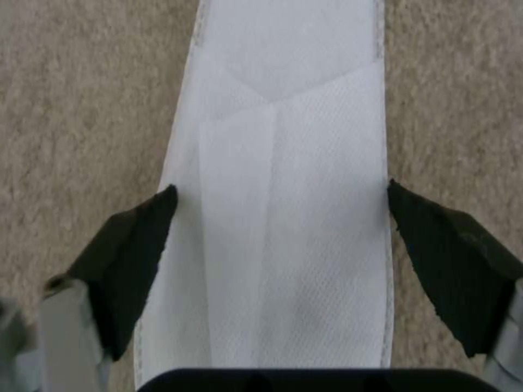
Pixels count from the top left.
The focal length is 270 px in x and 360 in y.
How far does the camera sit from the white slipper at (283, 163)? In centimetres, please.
12.9 centimeters
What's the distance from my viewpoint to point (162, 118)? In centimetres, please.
13.4 centimeters
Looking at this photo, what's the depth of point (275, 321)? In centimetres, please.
12.3 centimeters
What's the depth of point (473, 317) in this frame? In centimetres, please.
7.8 centimeters
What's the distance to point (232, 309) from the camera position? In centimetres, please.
12.5 centimeters
